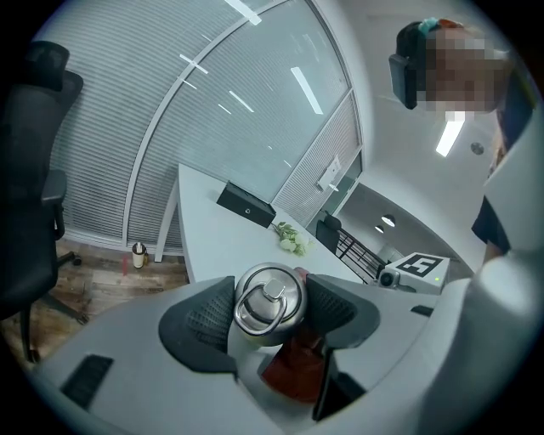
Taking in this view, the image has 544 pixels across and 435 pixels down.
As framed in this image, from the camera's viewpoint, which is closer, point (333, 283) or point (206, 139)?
point (333, 283)

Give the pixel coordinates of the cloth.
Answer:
[293, 370]

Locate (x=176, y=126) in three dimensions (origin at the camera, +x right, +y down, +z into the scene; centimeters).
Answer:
(-50.4, -47.0, 50.6)

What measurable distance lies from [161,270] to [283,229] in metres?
0.908

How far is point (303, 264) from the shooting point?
0.459m

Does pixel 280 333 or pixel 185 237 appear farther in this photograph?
pixel 185 237

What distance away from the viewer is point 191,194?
405mm

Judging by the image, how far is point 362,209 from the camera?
2884mm

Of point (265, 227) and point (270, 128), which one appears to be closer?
point (265, 227)

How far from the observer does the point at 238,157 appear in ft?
2.730

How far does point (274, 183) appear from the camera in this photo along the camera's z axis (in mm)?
1179

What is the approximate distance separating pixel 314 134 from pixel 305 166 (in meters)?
0.330

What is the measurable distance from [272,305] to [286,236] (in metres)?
0.462

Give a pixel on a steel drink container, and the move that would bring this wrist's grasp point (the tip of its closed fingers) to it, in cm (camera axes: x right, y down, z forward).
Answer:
(269, 299), offset (-1.0, -0.1, -3.9)

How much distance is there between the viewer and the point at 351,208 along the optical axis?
3.039 metres

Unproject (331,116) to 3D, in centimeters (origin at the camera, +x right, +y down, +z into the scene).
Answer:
(62.2, -101.3, 106.4)

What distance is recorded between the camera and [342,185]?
228.2 cm

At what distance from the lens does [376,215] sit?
2669 mm

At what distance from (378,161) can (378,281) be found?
349.0 centimetres
